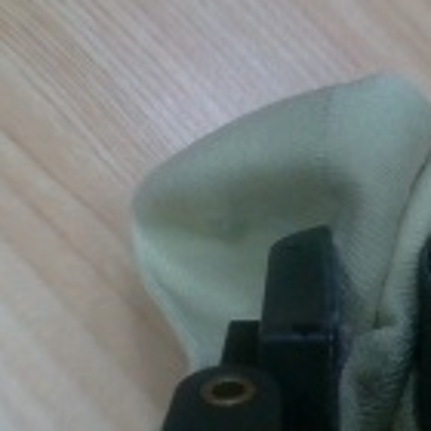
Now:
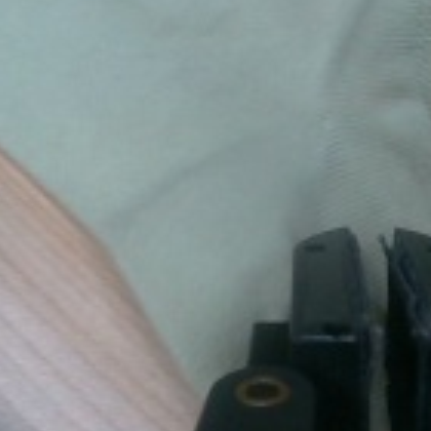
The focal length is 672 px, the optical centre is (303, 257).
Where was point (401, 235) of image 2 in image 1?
moved
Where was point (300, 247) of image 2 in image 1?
moved
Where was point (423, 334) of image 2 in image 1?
on the gripper
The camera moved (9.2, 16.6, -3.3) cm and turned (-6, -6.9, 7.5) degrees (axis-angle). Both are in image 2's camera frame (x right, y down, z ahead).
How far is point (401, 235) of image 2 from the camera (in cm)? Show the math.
Same point in image 1: it moved, so can't triangulate
Estimated depth ≈ 9.3 cm
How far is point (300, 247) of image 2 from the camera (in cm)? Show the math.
Same point in image 1: it moved, so can't triangulate
Estimated depth ≈ 9.3 cm
